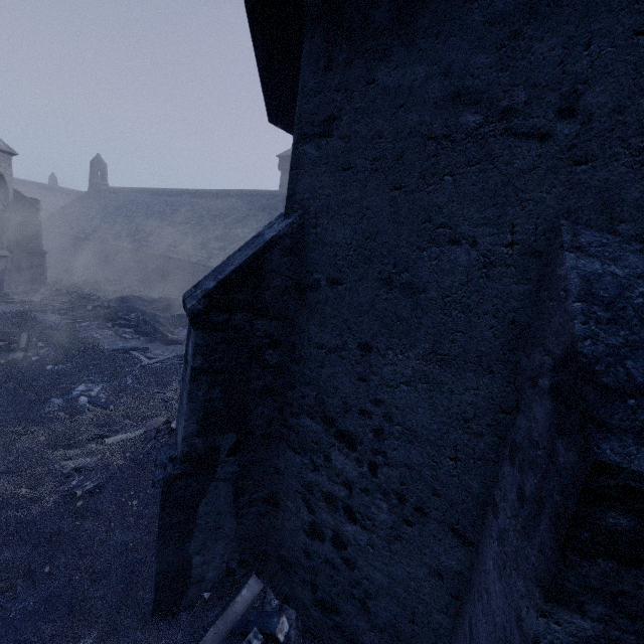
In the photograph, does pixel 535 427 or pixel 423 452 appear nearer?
pixel 535 427

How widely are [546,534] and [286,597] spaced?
378cm

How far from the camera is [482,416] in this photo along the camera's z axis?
2.57 m

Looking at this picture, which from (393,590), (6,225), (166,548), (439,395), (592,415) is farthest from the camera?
(6,225)

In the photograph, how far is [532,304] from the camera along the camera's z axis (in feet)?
7.59

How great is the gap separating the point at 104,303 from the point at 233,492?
1699 centimetres

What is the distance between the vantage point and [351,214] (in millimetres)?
3070

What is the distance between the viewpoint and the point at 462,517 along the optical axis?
2.74 meters

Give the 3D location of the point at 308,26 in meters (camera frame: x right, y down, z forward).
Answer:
(-0.13, -2.89, 3.15)

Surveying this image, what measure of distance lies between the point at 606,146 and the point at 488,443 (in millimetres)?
2185

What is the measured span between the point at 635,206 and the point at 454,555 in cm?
297

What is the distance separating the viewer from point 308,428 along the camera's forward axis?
3625 millimetres

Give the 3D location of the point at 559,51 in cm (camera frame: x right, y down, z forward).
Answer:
(155, -176, 210)

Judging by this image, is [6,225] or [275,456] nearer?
[275,456]

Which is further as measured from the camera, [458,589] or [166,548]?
[166,548]

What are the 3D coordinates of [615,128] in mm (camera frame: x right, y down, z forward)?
(1809, -1194, 1985)

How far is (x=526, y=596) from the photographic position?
1.74 meters

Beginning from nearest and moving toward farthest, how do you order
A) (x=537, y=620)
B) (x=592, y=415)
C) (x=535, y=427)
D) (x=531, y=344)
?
(x=592, y=415) < (x=537, y=620) < (x=535, y=427) < (x=531, y=344)

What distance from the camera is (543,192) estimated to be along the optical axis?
222cm

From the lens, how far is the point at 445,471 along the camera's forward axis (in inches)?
110

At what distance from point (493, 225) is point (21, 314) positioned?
1790 cm

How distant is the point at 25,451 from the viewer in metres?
6.35

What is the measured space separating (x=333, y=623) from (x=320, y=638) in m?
0.37
